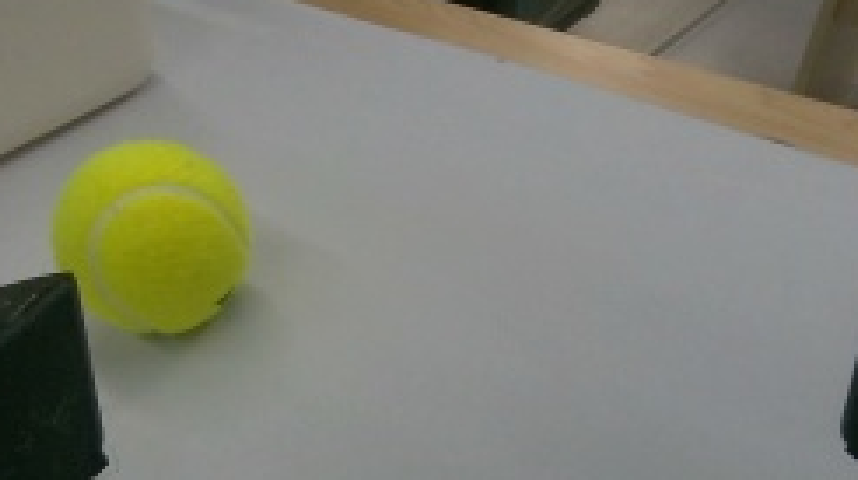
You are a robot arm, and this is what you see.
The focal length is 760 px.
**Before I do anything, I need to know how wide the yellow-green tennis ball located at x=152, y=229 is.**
62 millimeters

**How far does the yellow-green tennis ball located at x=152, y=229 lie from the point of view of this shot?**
238 millimeters

